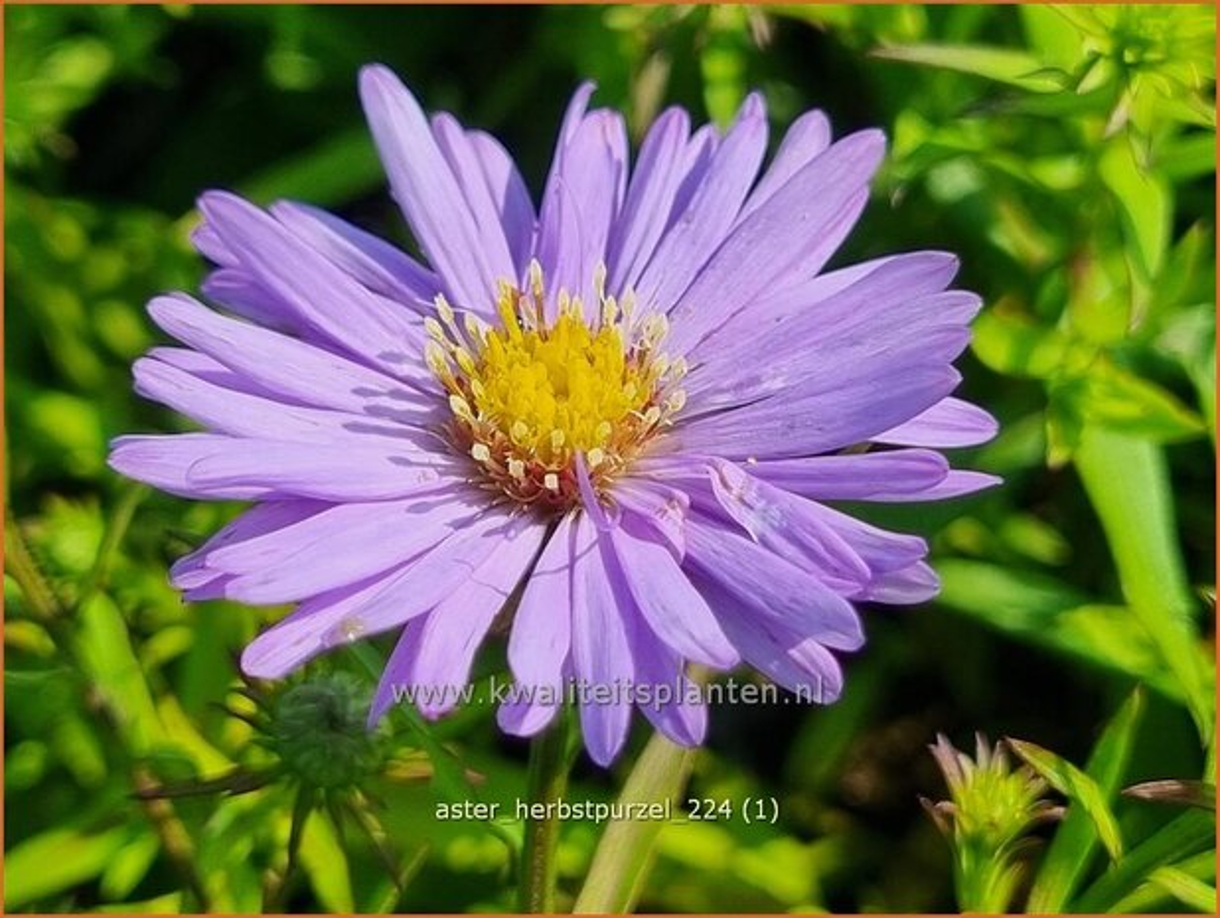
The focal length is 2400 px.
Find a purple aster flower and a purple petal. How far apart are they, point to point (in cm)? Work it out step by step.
Purple aster flower: at (567, 411), depth ≈ 10.1 cm
Purple petal: at (836, 352), depth ≈ 9.7 cm
Gap across the image ≈ 1.1 cm
Depth gap = 10.1 - 9.7 = 0.4 cm
Distance = sqrt(gap across the image^2 + depth gap^2) = sqrt(1.1^2 + 0.4^2) = 1.2 cm
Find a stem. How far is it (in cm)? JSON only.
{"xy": [547, 824], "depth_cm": 9.7}
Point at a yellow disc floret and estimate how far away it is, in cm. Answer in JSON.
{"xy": [553, 389], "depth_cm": 10.3}
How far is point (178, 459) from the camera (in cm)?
9.3
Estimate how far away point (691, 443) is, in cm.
10.2
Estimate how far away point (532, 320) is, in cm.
10.5
